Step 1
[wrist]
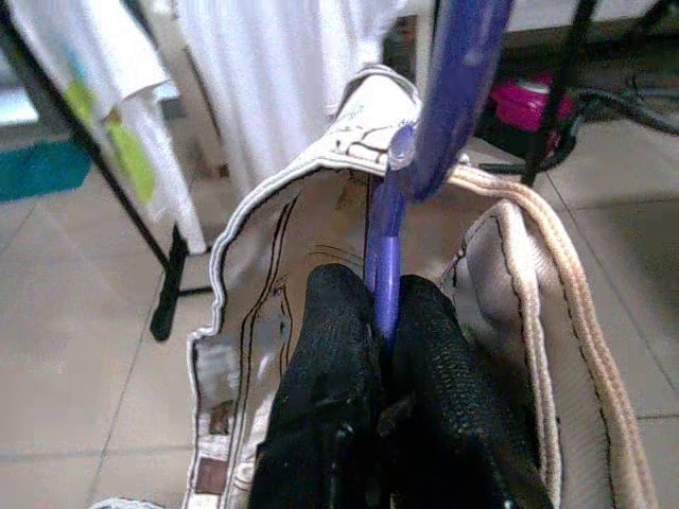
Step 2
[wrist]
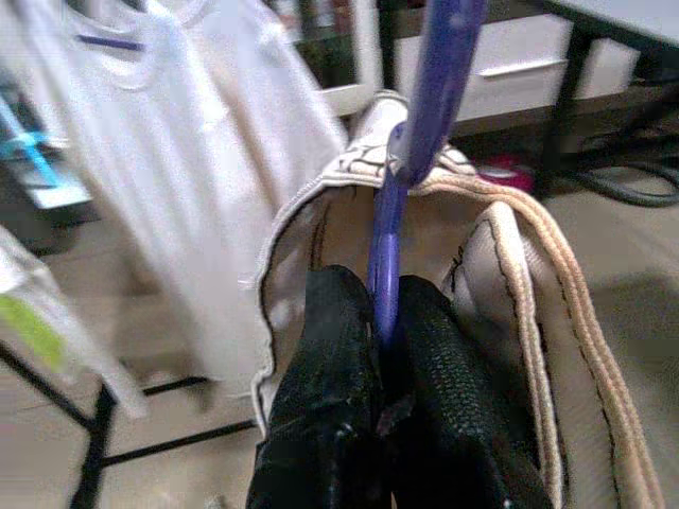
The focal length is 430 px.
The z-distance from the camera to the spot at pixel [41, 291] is 52.7cm.
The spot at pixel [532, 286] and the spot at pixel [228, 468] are 85.3cm apart.
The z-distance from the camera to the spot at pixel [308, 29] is 88.3cm.
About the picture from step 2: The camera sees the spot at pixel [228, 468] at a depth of 78.9cm.
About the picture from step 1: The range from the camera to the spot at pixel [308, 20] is 58.4cm.
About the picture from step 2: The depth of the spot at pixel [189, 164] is 47.5cm.
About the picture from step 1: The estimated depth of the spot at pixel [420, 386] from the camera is 6.1cm.
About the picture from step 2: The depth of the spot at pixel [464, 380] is 6.1cm.
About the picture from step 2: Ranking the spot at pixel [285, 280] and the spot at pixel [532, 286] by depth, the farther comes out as the spot at pixel [285, 280].
